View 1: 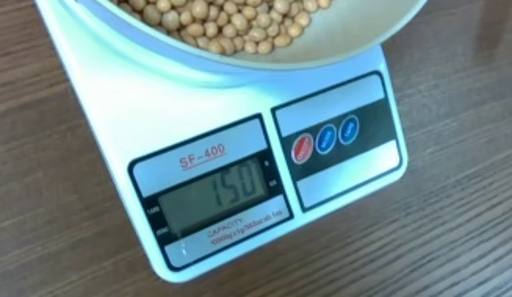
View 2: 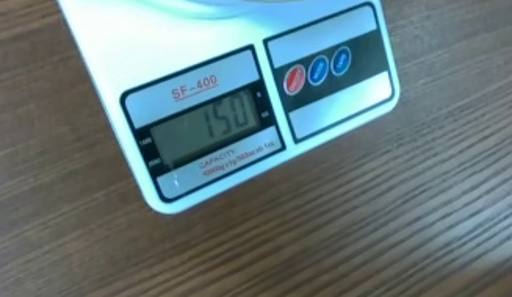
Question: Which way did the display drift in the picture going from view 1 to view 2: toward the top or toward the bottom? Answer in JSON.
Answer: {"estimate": "toward the top"}

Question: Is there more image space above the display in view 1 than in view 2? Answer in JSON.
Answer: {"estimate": "yes"}

